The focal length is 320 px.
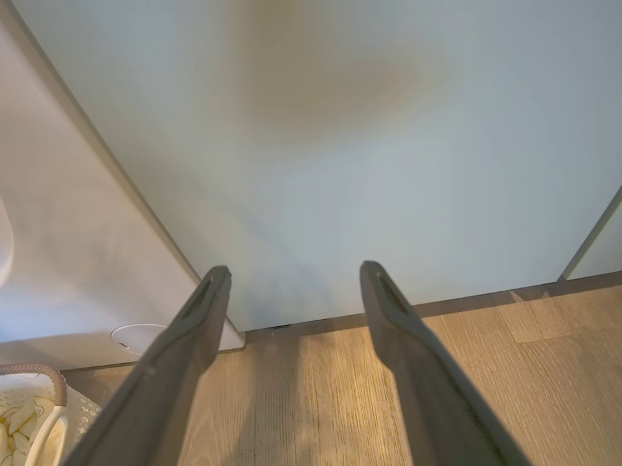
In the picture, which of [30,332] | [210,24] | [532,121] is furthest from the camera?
[30,332]

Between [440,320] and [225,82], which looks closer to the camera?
[225,82]

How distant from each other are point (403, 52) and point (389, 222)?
0.145 m

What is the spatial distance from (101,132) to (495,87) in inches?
10.17

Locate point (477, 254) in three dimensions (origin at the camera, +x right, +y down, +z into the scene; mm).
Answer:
(178, 22, 347)

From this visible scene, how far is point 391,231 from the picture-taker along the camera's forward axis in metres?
0.303

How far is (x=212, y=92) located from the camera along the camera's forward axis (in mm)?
189

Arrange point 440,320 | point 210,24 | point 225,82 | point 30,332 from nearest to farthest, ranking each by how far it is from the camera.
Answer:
point 210,24 < point 225,82 < point 30,332 < point 440,320

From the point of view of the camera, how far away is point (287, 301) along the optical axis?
1.237 feet

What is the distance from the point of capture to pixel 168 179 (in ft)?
0.756

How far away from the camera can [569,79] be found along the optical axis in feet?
0.692

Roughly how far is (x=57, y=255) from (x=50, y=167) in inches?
4.17

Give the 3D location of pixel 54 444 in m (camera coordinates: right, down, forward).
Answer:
(-0.266, 0.220, 0.305)

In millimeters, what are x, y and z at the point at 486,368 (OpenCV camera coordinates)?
(235, 182, 432)

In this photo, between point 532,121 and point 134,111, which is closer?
point 134,111

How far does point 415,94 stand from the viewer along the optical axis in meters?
0.206

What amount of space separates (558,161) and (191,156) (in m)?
0.288

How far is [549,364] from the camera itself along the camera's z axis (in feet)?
1.382

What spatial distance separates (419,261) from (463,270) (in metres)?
0.063

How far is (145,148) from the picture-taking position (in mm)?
210

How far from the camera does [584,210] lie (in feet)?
1.018

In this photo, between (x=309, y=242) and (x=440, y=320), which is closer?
(x=309, y=242)

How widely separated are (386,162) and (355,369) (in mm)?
322
